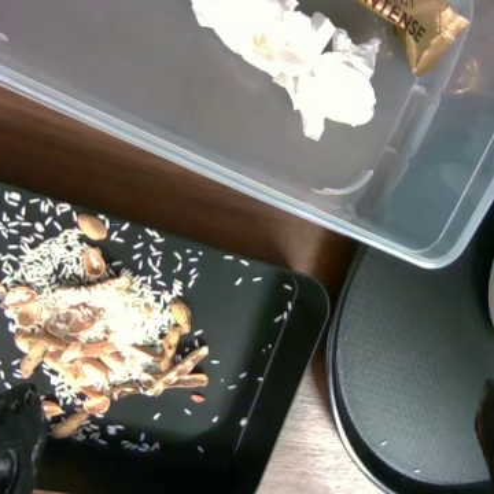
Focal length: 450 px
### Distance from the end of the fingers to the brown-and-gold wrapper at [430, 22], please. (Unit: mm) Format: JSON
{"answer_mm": 276}

